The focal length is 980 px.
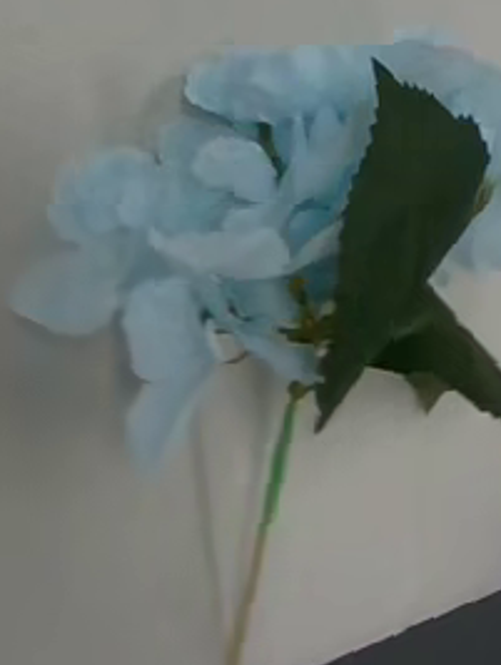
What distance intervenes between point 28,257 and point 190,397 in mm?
73

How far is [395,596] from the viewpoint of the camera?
421mm

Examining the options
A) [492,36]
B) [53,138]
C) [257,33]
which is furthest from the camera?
[492,36]

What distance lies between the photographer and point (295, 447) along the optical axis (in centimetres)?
36.8

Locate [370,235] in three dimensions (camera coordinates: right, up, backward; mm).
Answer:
(30, 25, -252)

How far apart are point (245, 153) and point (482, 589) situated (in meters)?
0.263

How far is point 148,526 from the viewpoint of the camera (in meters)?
0.334

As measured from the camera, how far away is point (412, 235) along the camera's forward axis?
0.844 feet

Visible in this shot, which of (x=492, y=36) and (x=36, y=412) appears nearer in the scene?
(x=36, y=412)

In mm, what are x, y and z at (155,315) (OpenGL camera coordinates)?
(-29, 6, -304)

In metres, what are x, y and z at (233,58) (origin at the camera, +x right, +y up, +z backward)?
(-0.006, 0.089, -0.311)

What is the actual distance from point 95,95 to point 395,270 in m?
0.103

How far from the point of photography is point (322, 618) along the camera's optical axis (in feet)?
1.303

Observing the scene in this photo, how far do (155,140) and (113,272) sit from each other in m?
0.044

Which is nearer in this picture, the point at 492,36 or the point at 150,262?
the point at 150,262

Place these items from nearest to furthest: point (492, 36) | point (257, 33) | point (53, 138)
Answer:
1. point (53, 138)
2. point (257, 33)
3. point (492, 36)

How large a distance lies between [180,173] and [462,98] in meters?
0.092

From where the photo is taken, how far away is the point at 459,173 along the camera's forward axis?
0.252 meters

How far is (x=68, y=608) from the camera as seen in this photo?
32.2 cm

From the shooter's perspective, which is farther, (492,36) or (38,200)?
(492,36)

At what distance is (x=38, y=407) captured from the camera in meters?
0.299

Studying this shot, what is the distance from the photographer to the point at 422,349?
0.361 metres

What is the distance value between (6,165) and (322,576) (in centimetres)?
20.7
